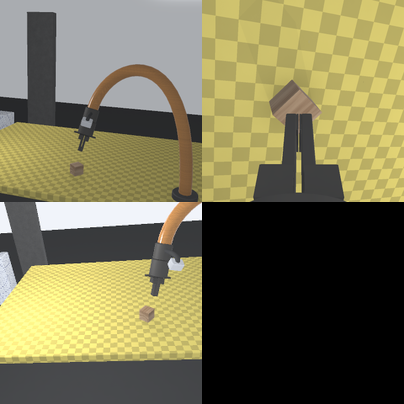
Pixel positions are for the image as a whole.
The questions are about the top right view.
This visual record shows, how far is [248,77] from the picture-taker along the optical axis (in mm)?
231

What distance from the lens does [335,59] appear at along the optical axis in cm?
25.1

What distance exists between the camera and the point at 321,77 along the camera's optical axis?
0.255m

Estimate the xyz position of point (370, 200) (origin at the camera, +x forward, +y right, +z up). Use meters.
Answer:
(0.371, 0.124, -0.184)

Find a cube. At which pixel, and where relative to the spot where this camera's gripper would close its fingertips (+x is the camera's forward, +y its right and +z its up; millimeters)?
(292, 103), offset (69, -8, 15)

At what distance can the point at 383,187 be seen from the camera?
0.367 metres

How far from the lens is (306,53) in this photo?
0.782 feet

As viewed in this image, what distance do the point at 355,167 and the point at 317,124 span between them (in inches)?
4.43

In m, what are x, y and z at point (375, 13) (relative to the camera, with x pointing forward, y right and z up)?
(0.242, 0.087, 0.106)

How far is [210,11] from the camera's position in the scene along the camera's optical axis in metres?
0.198

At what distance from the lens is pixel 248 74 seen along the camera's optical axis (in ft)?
0.755

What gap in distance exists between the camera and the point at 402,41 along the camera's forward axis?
0.266 meters

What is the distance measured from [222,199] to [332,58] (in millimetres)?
253

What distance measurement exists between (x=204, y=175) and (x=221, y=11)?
0.682 feet

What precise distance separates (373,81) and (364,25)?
77 millimetres
